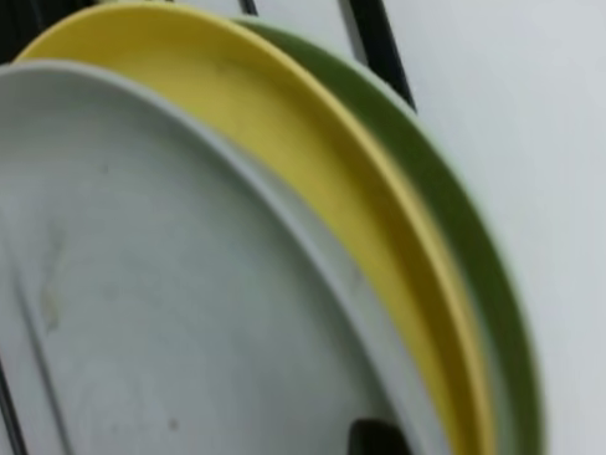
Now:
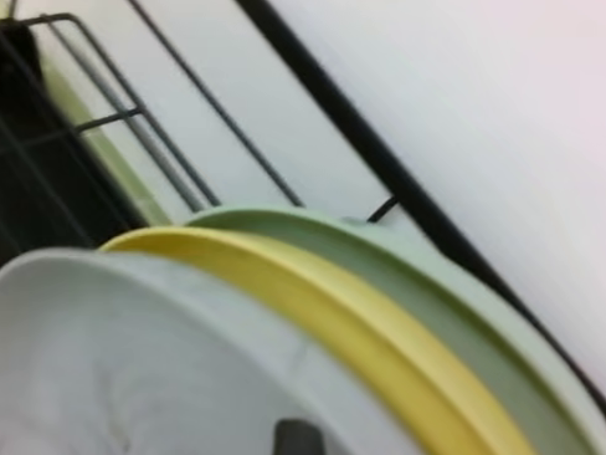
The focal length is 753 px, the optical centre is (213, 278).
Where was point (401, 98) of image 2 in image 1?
[430, 1]
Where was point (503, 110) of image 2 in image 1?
[529, 45]
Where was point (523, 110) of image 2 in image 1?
[549, 51]
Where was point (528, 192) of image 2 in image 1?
[517, 138]
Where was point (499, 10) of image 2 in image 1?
out of view
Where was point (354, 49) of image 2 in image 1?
out of view
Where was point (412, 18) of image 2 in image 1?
out of view
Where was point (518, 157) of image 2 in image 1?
[523, 99]
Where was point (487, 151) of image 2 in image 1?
[495, 83]
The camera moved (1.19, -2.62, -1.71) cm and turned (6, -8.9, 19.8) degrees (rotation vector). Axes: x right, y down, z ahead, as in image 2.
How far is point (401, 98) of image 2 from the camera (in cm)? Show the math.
Match in image 1: (430, 1)
Lens distortion: small
With the camera's turn undone = (430, 1) rotated by (-6, 8.9, -19.8) degrees = (453, -1)
Shift in y = -1 − 98 = -99 px
Pixels from centre = -1 − 278 = -279 px
Depth = (focal length × move down − pixels from centre × move ahead) / shift = (753 × (-2.62) − (-279) × (-1.71)) / (-99) = (-1972.86 − 477.09) / (-99) = -2449.95 / (-99) = 24.7 cm
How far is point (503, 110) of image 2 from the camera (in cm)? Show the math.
Match in image 1: (529, 45)
Lens distortion: small
With the camera's turn undone = (529, 45) rotated by (-6, 8.9, -19.8) degrees = (569, -1)
Shift in y = -1 − 110 = -111 px
Pixels from centre = -1 − 278 = -279 px
Depth = (focal length × move down − pixels from centre × move ahead) / shift = (753 × (-2.62) − (-279) × (-1.71)) / (-111) = (-1972.86 − 477.09) / (-111) = -2449.95 / (-111) = 22.1 cm
